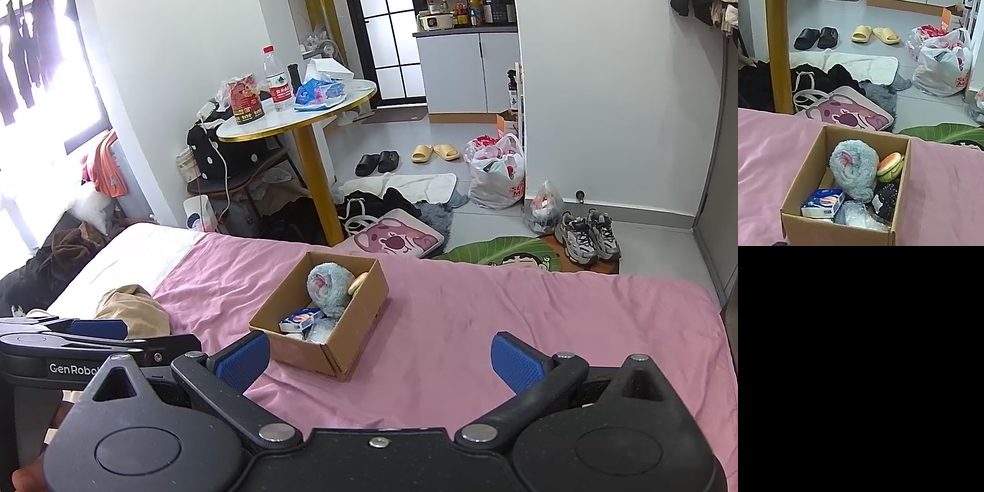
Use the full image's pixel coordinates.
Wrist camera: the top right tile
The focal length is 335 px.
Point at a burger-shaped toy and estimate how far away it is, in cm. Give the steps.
Location: (891, 165)
Edge pixels: (885, 182), (895, 152)
Apparent size = sqrt((895 - 885)^2 + (182 - 152)^2) = 32 px
Real size ≈ 5.1 cm
Depth = focal length * real size / apparent size = 335 * 5.1 / 32 = 53.4 cm
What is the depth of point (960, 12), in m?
1.85
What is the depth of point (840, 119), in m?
1.28
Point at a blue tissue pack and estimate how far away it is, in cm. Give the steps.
Location: (823, 203)
Edge pixels: (804, 203), (841, 205)
Apparent size = sqrt((841 - 804)^2 + (205 - 203)^2) = 37 px
Real size ≈ 5.8 cm
Depth = focal length * real size / apparent size = 335 * 5.8 / 37 = 52.5 cm
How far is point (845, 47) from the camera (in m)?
1.95
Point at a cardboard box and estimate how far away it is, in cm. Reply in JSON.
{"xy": [834, 241], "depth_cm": 43.6}
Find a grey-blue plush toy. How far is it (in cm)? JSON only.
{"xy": [852, 169], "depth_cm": 54.0}
